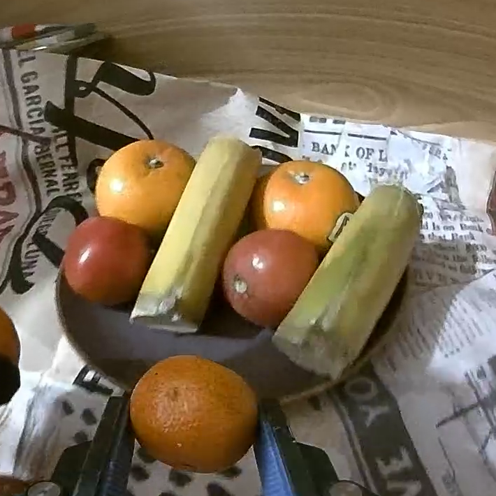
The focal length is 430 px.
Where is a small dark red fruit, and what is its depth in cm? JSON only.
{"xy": [106, 262], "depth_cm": 21.0}
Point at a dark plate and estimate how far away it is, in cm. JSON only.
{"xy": [118, 346], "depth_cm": 21.0}
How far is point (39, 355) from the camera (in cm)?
23.0
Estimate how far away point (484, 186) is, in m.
0.267
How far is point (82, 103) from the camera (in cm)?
28.1
